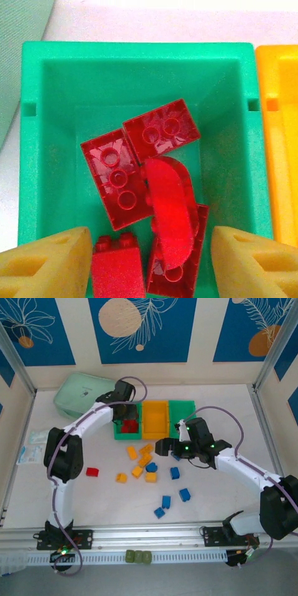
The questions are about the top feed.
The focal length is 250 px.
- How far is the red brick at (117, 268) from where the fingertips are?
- 7.3 cm.
